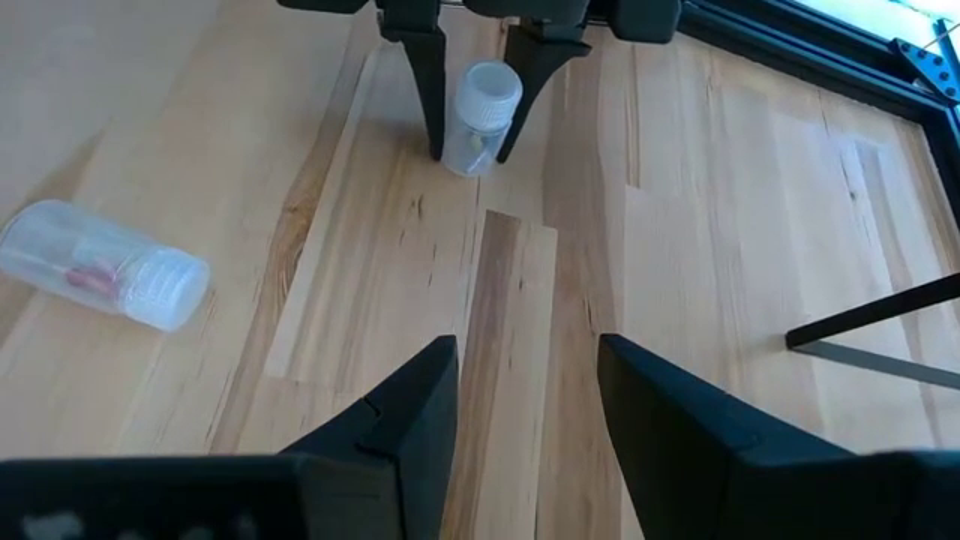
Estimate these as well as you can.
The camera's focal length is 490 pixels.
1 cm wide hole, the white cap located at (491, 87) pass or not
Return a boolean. false
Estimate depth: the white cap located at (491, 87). 22.3 cm
